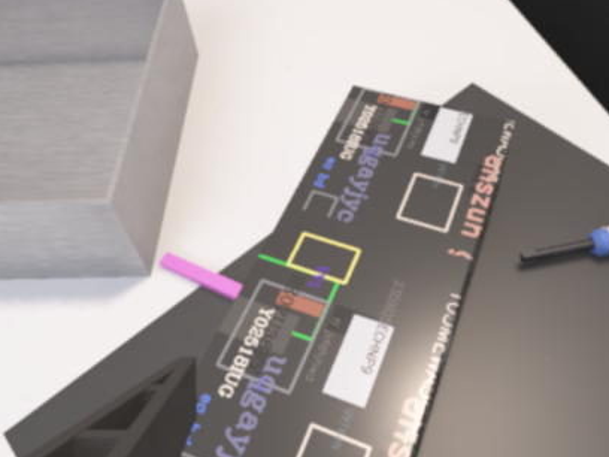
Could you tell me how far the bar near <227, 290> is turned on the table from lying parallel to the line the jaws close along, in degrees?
around 28 deg
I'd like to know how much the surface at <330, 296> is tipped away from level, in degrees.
around 0 deg
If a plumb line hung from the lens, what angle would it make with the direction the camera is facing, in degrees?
around 35 deg
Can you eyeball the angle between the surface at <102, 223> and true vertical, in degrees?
around 0 deg
